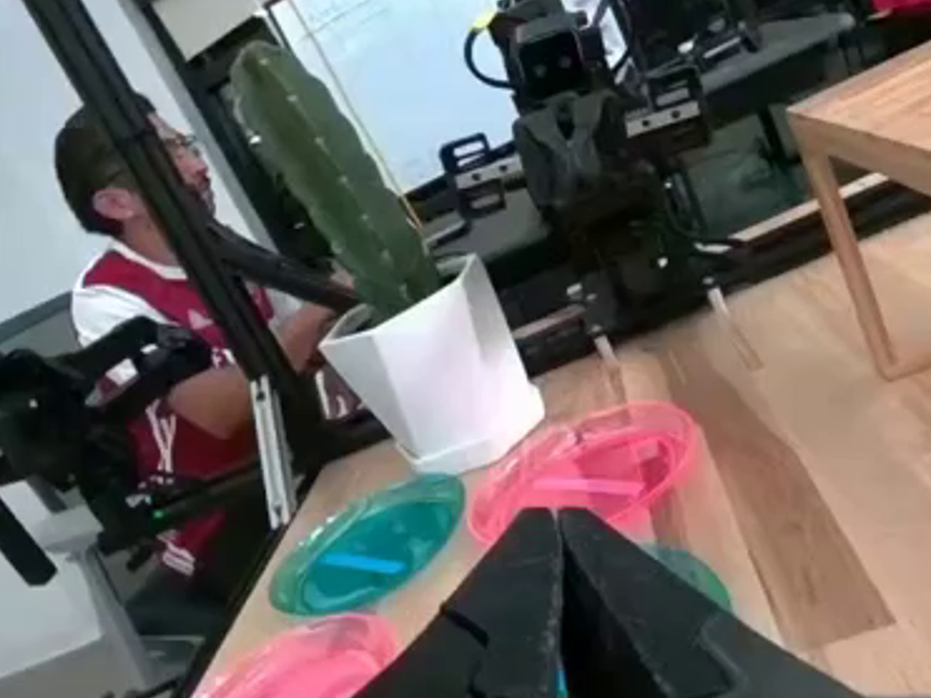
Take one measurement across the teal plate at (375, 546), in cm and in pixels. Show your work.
Real span ≈ 15.6 cm
Edge pixels: (284, 611), (461, 482)
Span in pixels = sqrt((461 - 284)^2 + (611 - 482)^2) = 219 px
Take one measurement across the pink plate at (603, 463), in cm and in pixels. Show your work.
Real span ≈ 16.2 cm
Edge pixels: (472, 503), (693, 448)
Span in pixels = sqrt((693 - 472)^2 + (503 - 448)^2) = 228 px
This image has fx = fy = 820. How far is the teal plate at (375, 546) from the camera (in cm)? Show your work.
Distance from the camera = focal length * real span / span in pixels = 820 * 15.6 / 219 = 58.4 cm
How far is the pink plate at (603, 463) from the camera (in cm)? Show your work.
Distance from the camera = focal length * real span / span in pixels = 820 * 16.2 / 228 = 58.3 cm
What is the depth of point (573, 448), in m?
0.597
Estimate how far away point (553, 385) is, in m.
0.741
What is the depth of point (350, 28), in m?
3.330
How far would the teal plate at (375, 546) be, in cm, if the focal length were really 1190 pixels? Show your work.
Distance from the camera = focal length * real span / span in pixels = 1190 * 15.6 / 219 = 84.8 cm
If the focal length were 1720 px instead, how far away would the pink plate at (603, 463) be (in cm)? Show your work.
Distance from the camera = focal length * real span / span in pixels = 1720 * 16.2 / 228 = 122.2 cm
